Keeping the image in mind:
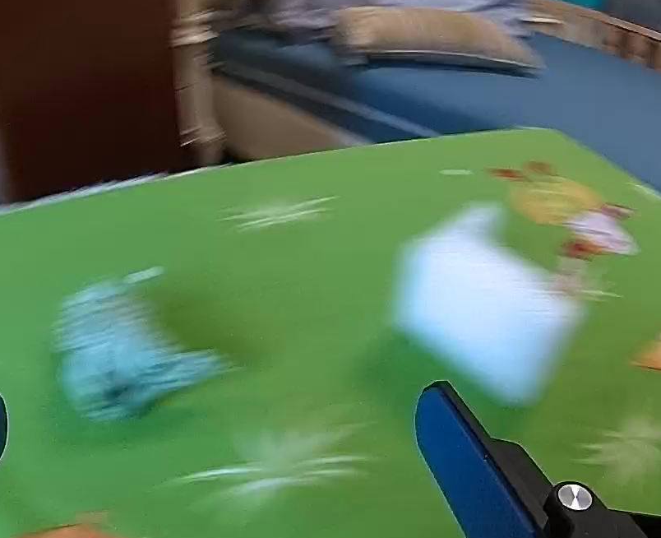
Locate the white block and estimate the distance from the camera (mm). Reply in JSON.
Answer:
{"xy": [479, 317], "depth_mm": 224}

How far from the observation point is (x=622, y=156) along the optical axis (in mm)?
884

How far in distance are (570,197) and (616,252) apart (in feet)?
0.28

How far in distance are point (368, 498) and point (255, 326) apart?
0.11 m

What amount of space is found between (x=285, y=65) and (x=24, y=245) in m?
1.27

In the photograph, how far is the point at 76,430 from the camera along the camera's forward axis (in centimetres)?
19.9

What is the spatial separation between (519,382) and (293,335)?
0.12 m

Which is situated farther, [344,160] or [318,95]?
[318,95]

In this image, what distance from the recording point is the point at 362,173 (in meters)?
0.42

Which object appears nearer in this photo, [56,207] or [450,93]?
[56,207]

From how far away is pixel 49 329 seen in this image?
0.816 feet

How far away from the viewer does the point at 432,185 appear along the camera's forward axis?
1.361 feet

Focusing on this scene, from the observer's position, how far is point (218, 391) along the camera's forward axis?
9.00 inches

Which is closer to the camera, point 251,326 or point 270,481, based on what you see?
point 270,481

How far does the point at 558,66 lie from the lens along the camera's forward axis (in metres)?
1.52

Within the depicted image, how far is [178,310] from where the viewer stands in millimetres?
271

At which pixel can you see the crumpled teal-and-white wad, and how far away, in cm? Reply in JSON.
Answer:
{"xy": [117, 359], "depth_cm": 19.6}

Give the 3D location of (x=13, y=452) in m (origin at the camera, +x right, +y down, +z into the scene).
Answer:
(-0.136, 0.084, 0.183)

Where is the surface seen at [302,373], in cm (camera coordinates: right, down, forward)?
(-1.2, 5.0, 24.3)
